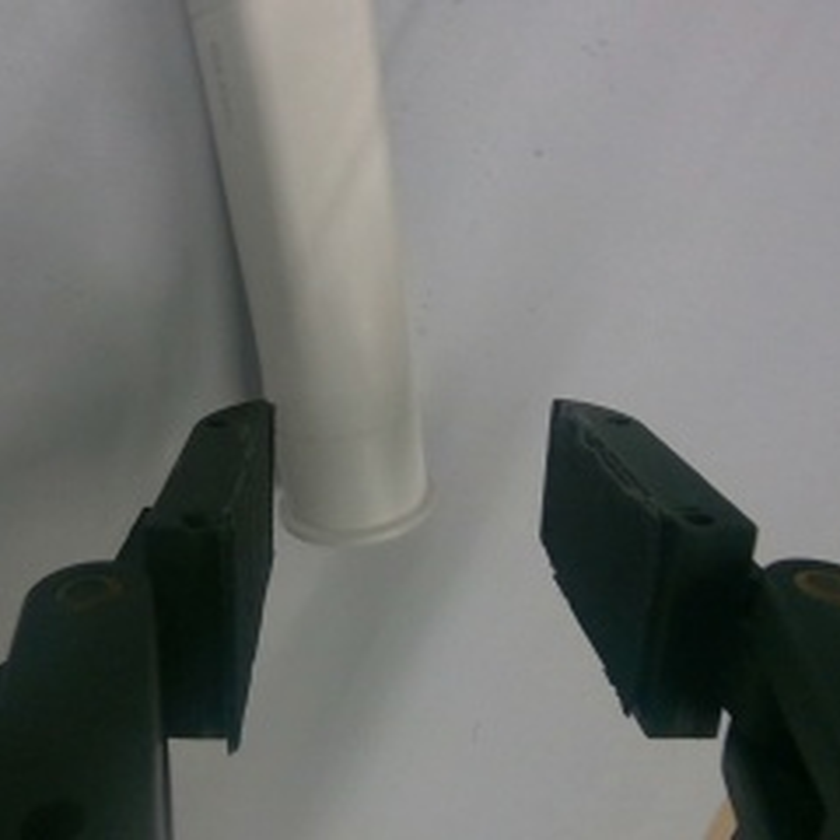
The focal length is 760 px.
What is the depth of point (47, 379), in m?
0.11
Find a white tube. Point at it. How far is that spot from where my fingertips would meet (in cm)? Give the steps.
Where the fingertips would meet: at (401, 463), depth ≈ 11.2 cm
White tube: at (288, 57), depth ≈ 9.2 cm
Forward = object depth - fingertip depth = 9.2 - 11.2 = -2.0 cm
Right of the fingertips ≈ -1.5 cm
Down from the fingertips ≈ -5.0 cm
Total distance = √(forward² + right² + down²) = √((-2.0)² + (-1.5)² + (-5.0)²) = 5.6 cm
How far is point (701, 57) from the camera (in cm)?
15.5
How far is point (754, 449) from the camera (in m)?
0.21
